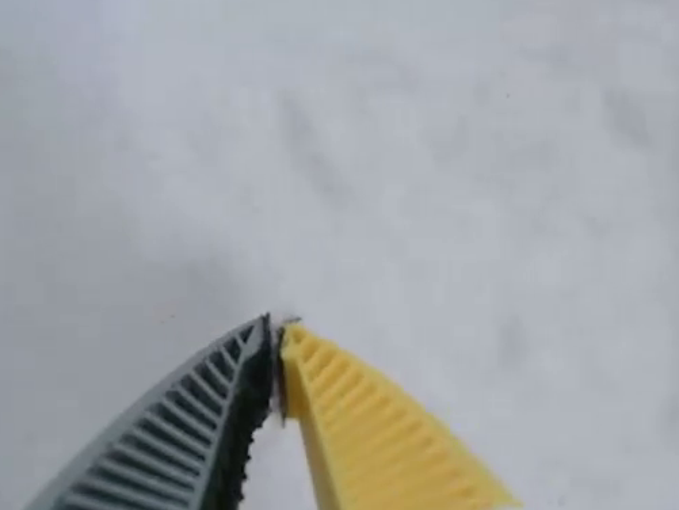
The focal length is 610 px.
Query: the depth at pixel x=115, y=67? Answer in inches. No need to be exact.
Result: approximately 7 in
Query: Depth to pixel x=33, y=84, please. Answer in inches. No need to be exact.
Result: approximately 7 in
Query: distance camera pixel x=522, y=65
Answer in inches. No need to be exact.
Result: approximately 6 in
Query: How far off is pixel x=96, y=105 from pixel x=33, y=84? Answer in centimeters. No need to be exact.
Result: approximately 2 cm
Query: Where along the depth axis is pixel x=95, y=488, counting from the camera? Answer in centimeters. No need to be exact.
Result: approximately 8 cm
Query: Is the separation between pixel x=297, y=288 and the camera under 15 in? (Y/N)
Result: Y
